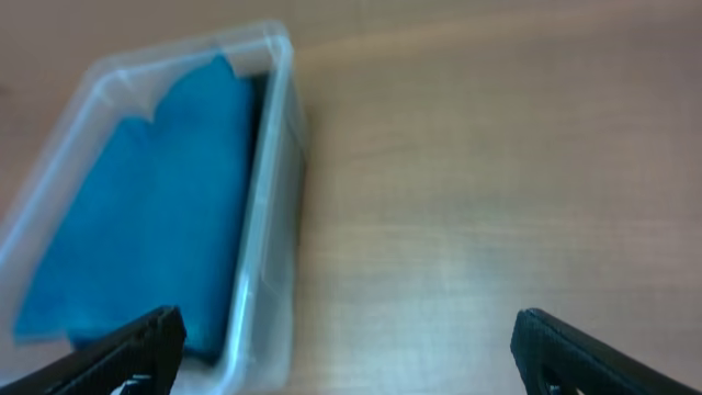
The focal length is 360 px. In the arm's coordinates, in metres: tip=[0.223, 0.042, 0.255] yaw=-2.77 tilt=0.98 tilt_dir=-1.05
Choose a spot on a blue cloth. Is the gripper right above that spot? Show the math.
Blue cloth: pixel (143, 251)
Going straight down, the gripper lands at: (412, 382)
Gap right in the picture ≈ -0.209 m
Gap up in the picture ≈ 0.091 m
Picture right, in the arm's axes = (cos(yaw), sin(yaw)) = (cos(-2.77), sin(-2.77)) = (-0.932, -0.363)
Picture up, in the arm's axes = (-sin(yaw), cos(yaw)) = (0.363, -0.932)
Move = gap right * picture right + gap up * picture up = -0.209 * (-0.932, -0.363) + 0.091 * (0.363, -0.932) = (0.228, -0.009) m
New position = tip + move = (0.223, 0.042) + (0.228, -0.009) = (0.451, 0.033) m
Length of the move = sqrt(0.228^2 + (-0.009)^2) = 0.228 m
Lined up (within 0.02 m)? 0.228 >= 0.02, so no
